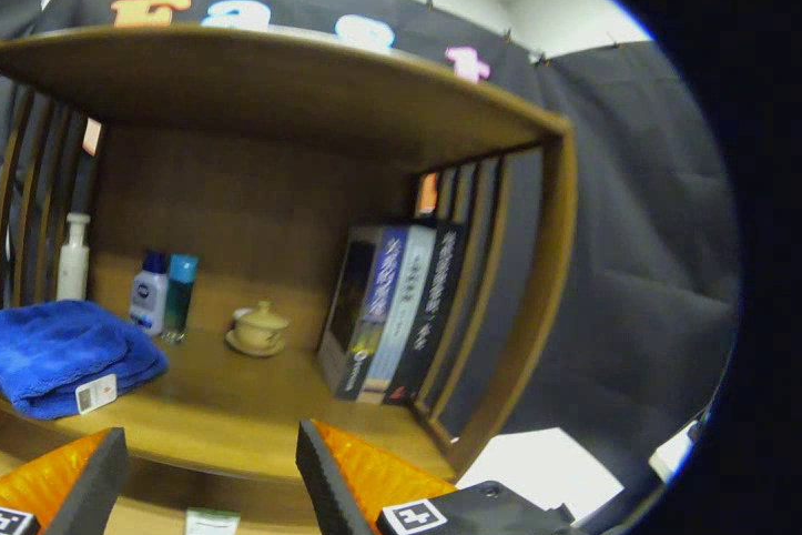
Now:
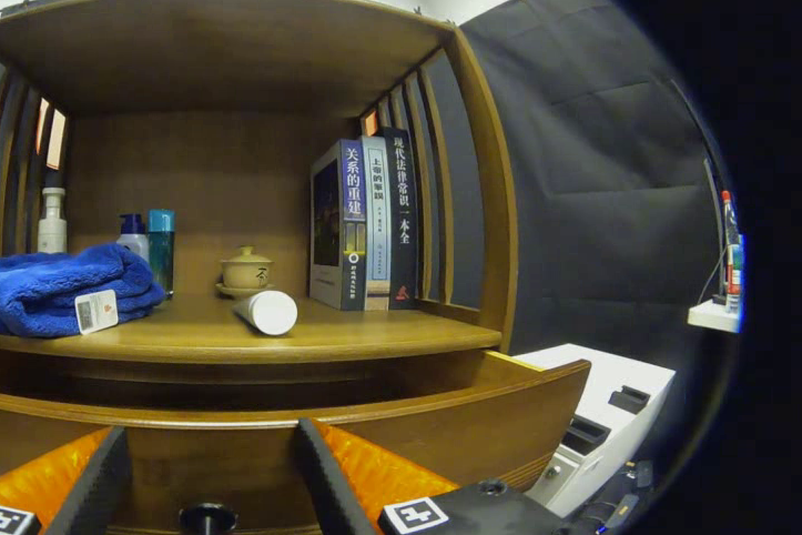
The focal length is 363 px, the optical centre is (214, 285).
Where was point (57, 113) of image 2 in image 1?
[90, 125]
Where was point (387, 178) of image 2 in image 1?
[423, 279]
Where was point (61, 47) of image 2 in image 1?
[88, 74]
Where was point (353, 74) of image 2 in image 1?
[422, 141]
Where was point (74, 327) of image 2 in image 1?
[74, 410]
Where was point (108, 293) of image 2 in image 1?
[108, 377]
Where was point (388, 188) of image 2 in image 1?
[421, 290]
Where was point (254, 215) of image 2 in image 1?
[283, 264]
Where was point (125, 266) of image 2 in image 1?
[129, 349]
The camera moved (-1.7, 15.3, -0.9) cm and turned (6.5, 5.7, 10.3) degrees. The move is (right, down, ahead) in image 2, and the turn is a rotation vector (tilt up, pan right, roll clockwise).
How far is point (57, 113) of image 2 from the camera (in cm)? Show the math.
Same point in image 1: (90, 125)
Lens distortion: too large to triangulate
Depth by eye ≈ 52.8 cm
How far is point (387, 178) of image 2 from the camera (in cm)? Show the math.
Same point in image 1: (423, 279)
Lens distortion: too large to triangulate
Depth by eye ≈ 42.1 cm
